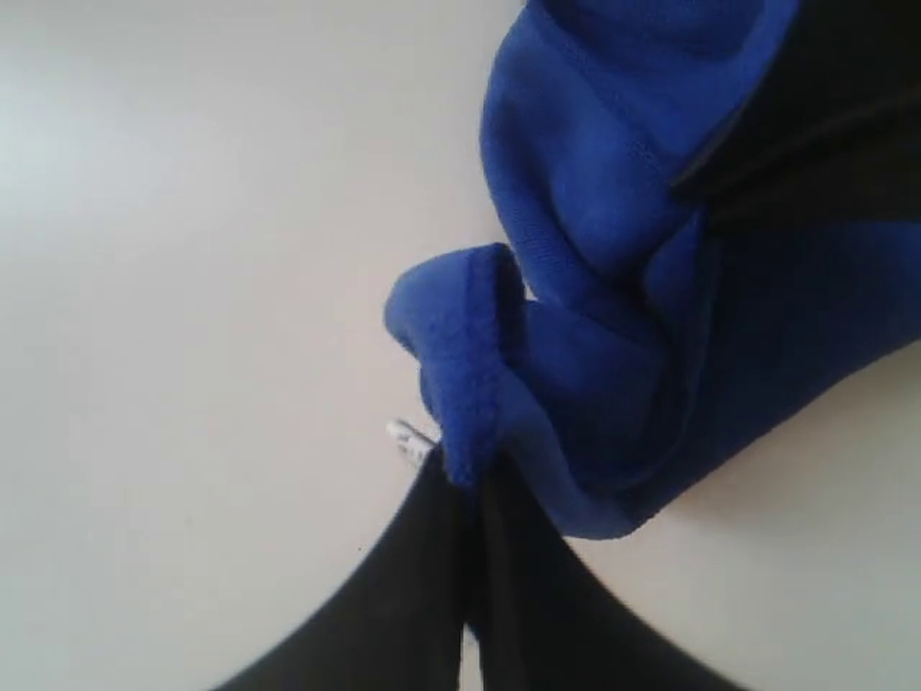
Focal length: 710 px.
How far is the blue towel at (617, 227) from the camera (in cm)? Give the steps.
Physical size ≈ 16.3 cm
Edge pixels: (511, 29), (736, 451)
Size in the image = sqrt((736 - 511)^2 + (451 - 29)^2) = 478 px
Distance = focal length * physical size / size in the image = 710 * 16.3 / 478 = 24.2 cm
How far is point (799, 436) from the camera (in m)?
0.240
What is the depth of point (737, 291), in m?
0.225
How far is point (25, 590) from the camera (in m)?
0.358
